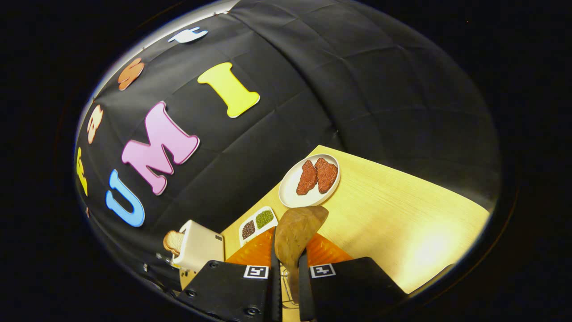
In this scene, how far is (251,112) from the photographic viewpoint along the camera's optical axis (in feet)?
1.879

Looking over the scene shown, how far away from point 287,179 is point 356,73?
63.3cm

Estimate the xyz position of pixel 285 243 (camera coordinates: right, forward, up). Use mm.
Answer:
(-1, 86, -62)

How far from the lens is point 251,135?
0.590 m

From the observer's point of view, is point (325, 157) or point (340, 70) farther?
point (340, 70)

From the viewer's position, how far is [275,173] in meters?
0.672

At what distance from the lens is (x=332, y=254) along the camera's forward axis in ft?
0.260

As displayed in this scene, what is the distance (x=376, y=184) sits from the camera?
27.9 cm

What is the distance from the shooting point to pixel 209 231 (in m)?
0.421

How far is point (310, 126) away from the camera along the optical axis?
723 mm

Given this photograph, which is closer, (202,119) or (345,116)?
(202,119)

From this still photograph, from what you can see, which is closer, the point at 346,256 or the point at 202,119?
the point at 346,256

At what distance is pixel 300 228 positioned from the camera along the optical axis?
9.3 cm

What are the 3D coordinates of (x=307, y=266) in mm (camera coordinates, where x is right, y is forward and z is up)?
(13, 68, -74)

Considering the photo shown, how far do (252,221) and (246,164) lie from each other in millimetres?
278

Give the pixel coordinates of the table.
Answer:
(429, 241)

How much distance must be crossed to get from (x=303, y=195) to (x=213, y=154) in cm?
39.9

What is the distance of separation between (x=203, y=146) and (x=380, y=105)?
32.65 inches
